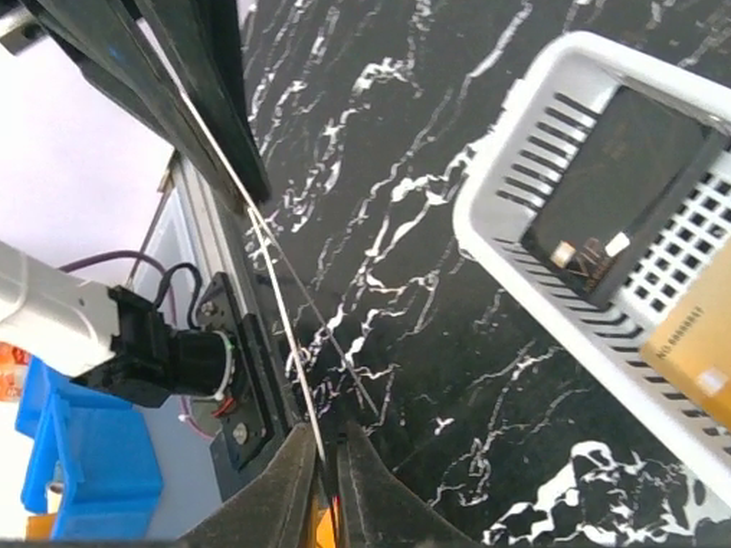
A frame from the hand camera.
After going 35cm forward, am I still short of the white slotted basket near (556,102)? No.
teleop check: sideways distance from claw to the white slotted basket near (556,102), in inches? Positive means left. -4.3
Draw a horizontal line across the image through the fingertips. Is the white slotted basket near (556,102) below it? No.
